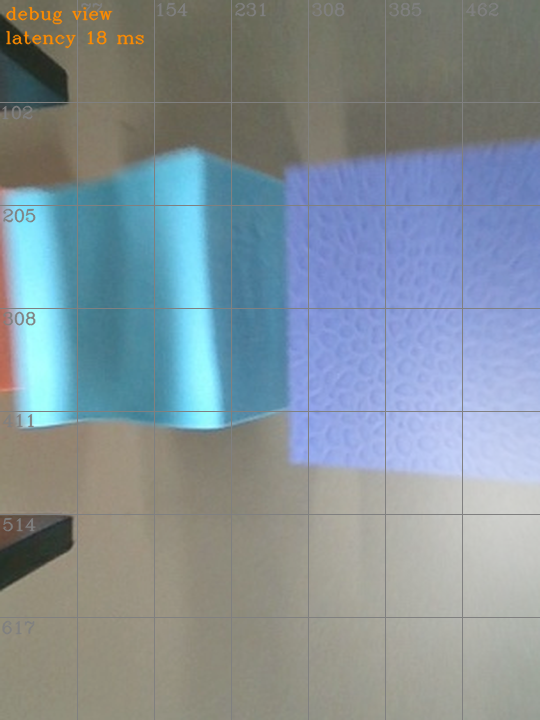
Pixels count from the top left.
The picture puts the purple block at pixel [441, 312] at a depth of 12.9 centimetres.
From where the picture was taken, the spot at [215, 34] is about 21.9 centimetres away.
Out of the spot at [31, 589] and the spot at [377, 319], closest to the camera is the spot at [377, 319].
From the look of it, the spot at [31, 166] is 25.8 centimetres from the camera.
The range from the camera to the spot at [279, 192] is 15.0 centimetres.
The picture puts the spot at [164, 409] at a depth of 14.3 centimetres.
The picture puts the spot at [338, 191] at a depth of 13.8 centimetres.
